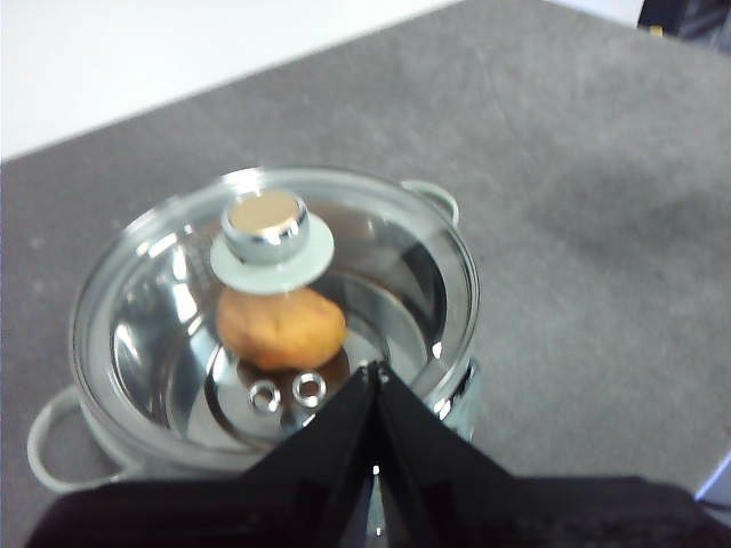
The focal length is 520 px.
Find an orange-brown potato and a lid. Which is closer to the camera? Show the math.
Orange-brown potato: pixel (295, 330), depth ≈ 33.1 cm
Lid: pixel (265, 248), depth ≈ 26.6 cm
Depths: 26.6 < 33.1
Closer: lid
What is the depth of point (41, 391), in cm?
42.8
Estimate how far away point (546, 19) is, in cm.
89.8
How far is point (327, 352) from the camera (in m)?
0.354
